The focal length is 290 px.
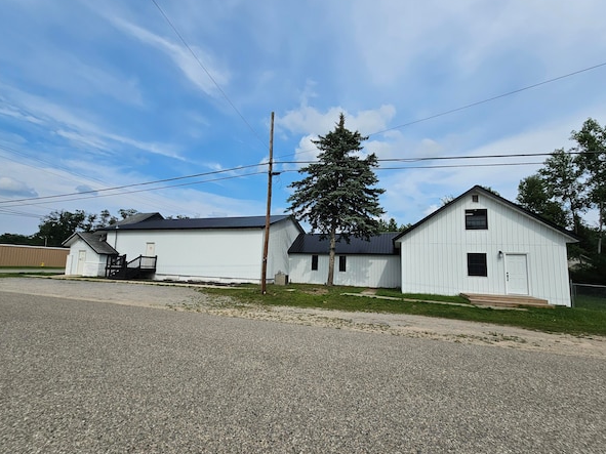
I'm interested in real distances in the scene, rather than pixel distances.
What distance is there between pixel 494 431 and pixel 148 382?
4.01m

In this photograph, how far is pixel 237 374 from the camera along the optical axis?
13.4 feet

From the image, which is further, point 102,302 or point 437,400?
point 102,302

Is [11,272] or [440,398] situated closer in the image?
[440,398]

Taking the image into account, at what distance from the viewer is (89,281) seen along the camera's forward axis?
64.5 feet

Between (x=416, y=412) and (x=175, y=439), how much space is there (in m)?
2.46

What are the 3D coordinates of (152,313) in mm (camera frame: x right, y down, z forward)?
(-4582, 2632, 8786)

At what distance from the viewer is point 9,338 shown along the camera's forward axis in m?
5.50

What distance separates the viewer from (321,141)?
20614 millimetres

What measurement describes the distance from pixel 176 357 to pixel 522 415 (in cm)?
482

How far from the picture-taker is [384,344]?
19.8ft

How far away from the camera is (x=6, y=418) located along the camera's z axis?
280cm

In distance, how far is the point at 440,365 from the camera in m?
4.78

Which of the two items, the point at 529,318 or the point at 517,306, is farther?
the point at 517,306

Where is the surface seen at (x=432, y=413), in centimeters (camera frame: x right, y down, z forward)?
(143, 206, 312)

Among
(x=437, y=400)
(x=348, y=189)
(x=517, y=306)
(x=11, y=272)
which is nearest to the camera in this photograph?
(x=437, y=400)

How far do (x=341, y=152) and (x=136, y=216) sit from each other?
25.2m

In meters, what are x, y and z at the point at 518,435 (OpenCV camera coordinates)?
(2.11, 2.04, 2.76)

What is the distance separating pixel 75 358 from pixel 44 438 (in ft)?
8.02

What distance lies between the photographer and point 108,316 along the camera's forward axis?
799 cm

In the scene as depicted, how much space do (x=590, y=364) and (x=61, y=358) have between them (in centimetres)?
911

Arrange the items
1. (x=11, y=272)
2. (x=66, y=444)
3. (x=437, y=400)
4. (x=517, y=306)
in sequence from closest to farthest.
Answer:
(x=66, y=444), (x=437, y=400), (x=517, y=306), (x=11, y=272)

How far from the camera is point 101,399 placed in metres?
3.25
